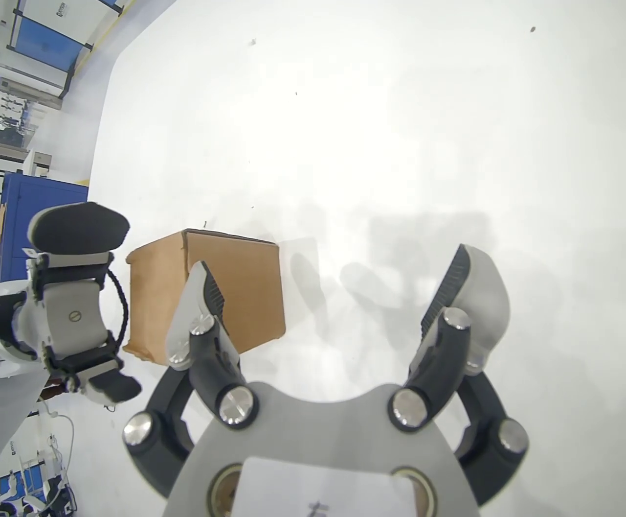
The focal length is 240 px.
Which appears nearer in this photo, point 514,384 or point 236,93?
point 514,384

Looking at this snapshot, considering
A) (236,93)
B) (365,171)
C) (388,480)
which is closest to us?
(388,480)

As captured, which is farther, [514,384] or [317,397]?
[317,397]

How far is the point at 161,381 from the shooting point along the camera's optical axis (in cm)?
7.1

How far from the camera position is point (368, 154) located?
0.171m

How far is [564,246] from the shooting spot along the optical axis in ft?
0.379

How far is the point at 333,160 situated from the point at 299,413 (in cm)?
16.9

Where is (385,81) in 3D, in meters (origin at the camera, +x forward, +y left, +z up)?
(0.170, -0.045, 0.120)

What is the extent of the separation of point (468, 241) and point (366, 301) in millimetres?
73

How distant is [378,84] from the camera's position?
0.565 feet

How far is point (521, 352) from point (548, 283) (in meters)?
0.039

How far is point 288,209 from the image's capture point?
202mm

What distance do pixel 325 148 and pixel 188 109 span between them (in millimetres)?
239

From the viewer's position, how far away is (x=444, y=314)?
0.074 m

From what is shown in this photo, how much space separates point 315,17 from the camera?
0.207 metres

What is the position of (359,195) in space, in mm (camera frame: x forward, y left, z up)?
(172, -26, 36)

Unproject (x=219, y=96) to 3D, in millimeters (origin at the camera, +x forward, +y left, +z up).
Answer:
(267, 125, 175)

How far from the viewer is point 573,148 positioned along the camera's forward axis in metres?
0.116

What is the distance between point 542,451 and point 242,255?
0.206m

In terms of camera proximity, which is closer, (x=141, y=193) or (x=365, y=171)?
(x=365, y=171)

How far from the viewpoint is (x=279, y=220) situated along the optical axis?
0.206 meters

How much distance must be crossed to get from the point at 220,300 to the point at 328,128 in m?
0.155

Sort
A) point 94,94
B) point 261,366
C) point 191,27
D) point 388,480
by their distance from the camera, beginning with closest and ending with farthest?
point 388,480, point 261,366, point 191,27, point 94,94
